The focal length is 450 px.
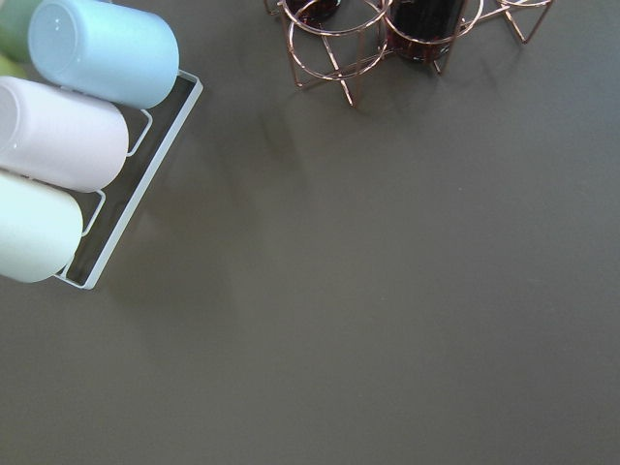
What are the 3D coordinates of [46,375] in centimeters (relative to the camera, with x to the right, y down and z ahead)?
(-23.3, 12.3, 39.5)

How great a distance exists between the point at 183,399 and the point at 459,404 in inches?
9.19

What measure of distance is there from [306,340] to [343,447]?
0.091m

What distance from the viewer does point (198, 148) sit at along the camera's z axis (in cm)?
43.7

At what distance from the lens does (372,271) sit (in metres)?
0.404

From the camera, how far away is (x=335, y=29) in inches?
18.07

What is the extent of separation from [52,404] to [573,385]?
444mm

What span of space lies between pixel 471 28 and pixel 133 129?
35.1cm

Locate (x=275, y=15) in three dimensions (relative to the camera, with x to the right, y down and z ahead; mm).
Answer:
(-36, -228, 467)

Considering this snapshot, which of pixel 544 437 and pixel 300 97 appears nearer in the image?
pixel 544 437

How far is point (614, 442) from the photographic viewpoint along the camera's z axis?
0.364 meters

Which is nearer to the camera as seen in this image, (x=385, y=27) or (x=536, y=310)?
(x=536, y=310)

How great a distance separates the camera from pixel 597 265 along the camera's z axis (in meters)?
0.397

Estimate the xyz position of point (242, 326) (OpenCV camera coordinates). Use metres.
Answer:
(-0.060, 0.081, 0.398)

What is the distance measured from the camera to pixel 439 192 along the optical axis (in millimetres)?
417

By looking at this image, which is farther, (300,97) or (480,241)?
(300,97)

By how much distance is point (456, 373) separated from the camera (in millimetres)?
382

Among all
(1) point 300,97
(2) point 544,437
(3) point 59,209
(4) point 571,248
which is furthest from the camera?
(1) point 300,97

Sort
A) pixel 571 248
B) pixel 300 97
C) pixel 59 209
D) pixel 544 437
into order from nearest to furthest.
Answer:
pixel 59 209, pixel 544 437, pixel 571 248, pixel 300 97

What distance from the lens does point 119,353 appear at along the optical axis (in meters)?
0.397

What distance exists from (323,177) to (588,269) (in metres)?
0.250

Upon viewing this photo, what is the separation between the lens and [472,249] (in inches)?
15.92

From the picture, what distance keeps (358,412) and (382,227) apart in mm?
162
